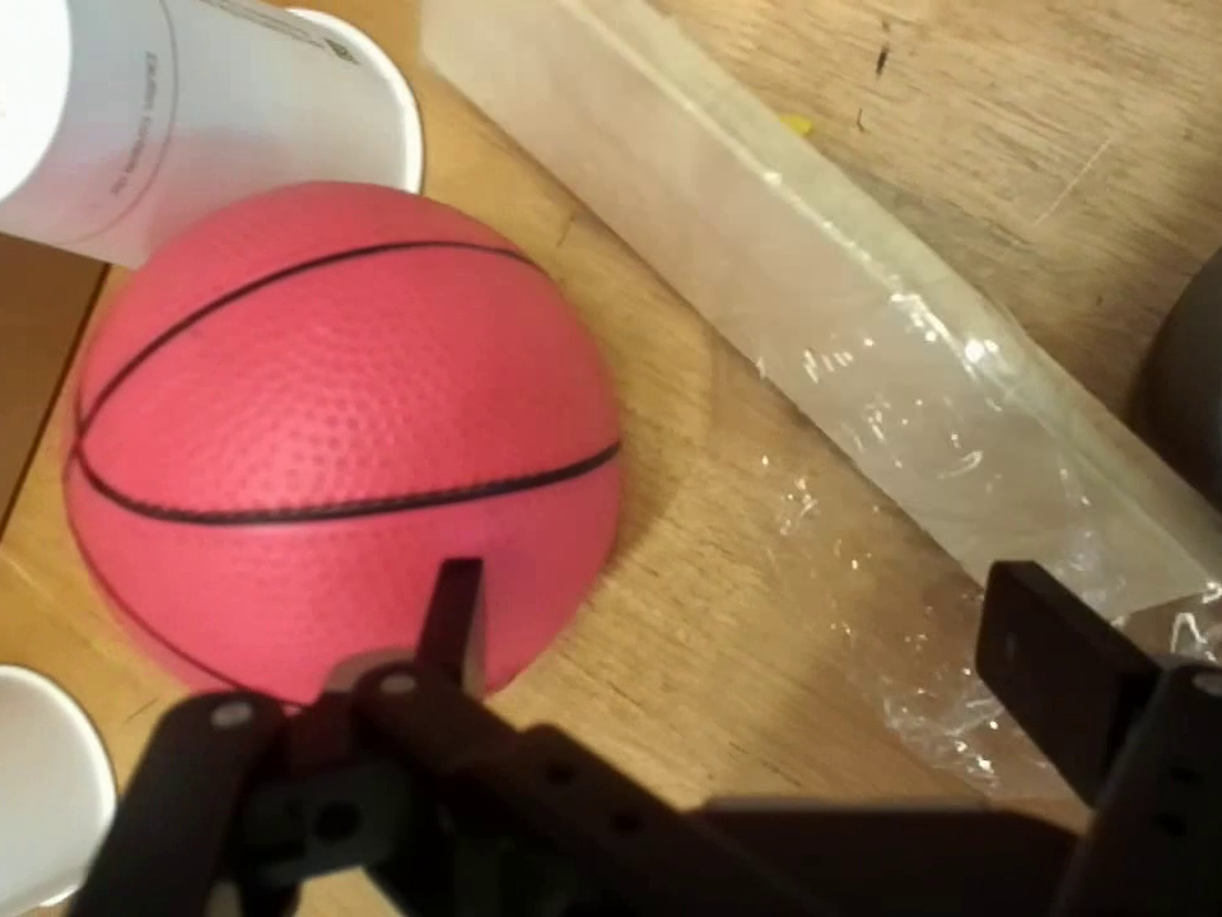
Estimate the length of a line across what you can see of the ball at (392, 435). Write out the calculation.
Physical span ≈ 10.9 cm
Endpoints: (67, 462), (616, 418)
Span in the image = √((616 - 67)² + (462 - 418)²) = 551 px
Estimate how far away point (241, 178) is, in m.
0.210
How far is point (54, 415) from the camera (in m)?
0.313
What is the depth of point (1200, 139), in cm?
20.2
